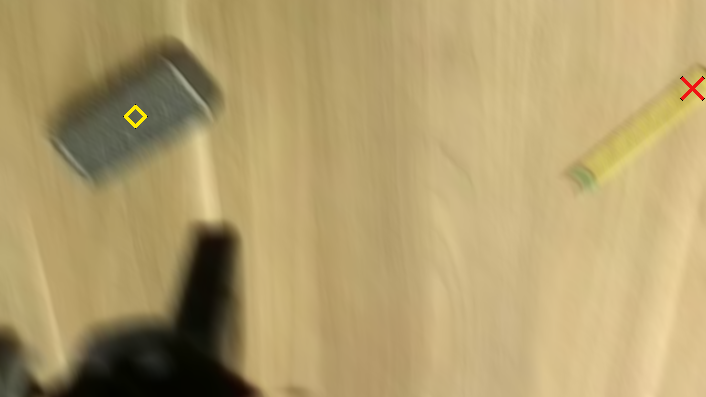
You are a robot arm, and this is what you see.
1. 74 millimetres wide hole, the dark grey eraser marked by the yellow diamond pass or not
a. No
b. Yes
b
